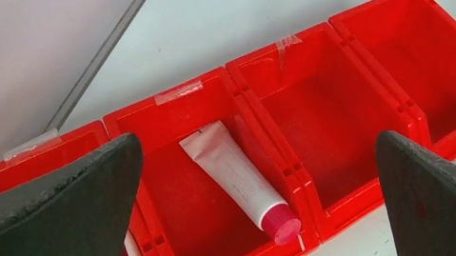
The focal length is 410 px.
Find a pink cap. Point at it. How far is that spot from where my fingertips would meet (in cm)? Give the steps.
Where the fingertips would meet: pixel (256, 144), depth ≈ 14.9 cm
Pink cap: pixel (281, 224), depth ≈ 32.1 cm
Forward = object depth - fingertip depth = 32.1 - 14.9 = 17.2 cm
Right of the fingertips ≈ 1.8 cm
Down from the fingertips ≈ 8.5 cm
Straight-line distance = √(forward² + right² + down²) = √(17.2² + 1.8² + 8.5²) = 19.3 cm
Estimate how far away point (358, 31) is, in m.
0.46
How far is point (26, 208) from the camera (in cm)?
8.1
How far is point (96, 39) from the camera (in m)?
0.55
